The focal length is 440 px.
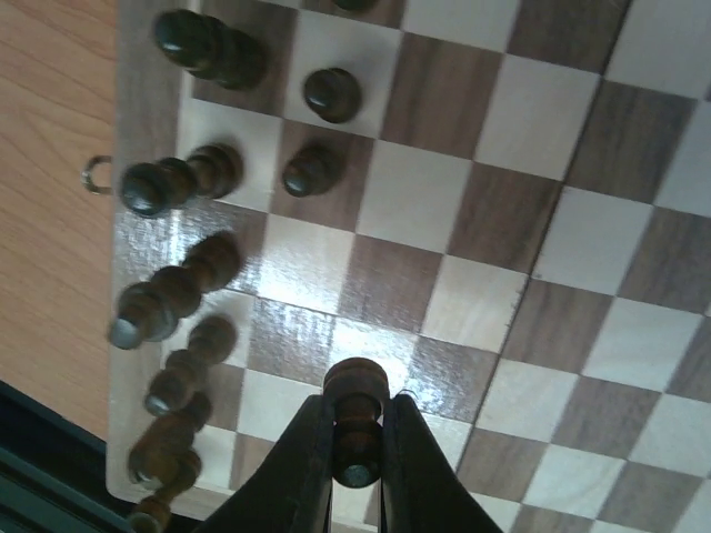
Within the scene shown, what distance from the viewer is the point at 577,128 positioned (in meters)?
0.126

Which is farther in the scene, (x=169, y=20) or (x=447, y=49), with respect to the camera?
(x=447, y=49)

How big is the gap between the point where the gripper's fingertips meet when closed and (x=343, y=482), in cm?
1.5

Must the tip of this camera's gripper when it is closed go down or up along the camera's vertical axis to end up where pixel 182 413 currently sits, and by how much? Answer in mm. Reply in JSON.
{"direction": "down", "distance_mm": 20}

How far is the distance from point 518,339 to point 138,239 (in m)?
0.136

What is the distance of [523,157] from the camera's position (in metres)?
0.130

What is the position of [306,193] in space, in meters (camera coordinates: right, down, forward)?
(-0.013, -0.019, 0.114)

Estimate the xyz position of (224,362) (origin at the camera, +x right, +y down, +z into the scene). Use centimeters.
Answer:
(-5.0, 3.7, 16.4)

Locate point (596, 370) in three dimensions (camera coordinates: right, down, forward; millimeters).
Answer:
(83, 36, 150)

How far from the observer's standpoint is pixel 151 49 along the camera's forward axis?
0.131m

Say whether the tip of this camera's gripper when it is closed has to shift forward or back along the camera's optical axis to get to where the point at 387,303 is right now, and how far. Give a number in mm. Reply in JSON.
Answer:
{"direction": "forward", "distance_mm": 54}

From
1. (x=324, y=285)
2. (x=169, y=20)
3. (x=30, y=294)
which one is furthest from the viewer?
(x=30, y=294)

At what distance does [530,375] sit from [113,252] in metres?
0.154

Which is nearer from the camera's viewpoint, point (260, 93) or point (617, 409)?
point (260, 93)

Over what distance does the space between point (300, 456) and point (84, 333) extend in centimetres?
17.3

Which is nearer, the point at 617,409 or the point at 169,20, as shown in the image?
the point at 169,20

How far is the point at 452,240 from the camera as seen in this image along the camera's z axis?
0.460 ft

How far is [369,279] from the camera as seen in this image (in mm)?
147

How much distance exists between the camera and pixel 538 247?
13.8 cm

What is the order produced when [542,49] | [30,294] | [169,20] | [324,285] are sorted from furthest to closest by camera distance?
[30,294] → [324,285] → [542,49] → [169,20]

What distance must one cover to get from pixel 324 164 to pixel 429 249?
0.044 metres

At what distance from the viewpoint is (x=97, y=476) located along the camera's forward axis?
0.238m

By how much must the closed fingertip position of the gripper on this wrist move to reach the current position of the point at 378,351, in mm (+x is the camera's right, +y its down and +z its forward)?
(7, -3, 60)

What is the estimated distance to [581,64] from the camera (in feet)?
0.395

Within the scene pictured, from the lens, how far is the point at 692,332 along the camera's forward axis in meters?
0.143

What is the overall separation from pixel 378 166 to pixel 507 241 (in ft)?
0.156

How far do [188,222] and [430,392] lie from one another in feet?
0.343
